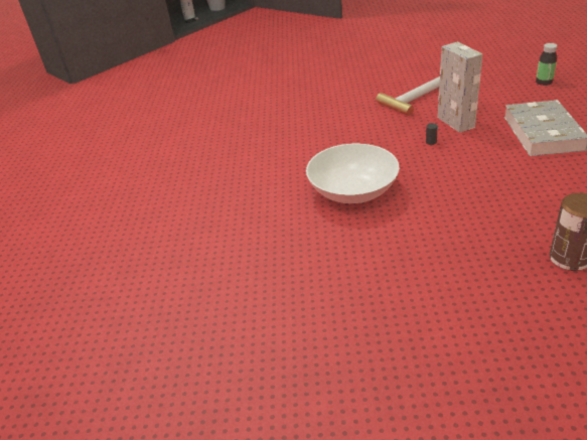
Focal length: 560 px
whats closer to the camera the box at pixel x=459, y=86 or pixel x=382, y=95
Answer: The box at pixel x=459, y=86
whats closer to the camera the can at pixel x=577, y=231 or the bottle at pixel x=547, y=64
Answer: The can
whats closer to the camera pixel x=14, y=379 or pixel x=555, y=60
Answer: Pixel x=14, y=379
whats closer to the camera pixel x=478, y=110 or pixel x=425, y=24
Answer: Pixel x=478, y=110
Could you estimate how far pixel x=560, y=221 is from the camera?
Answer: 3.0 feet
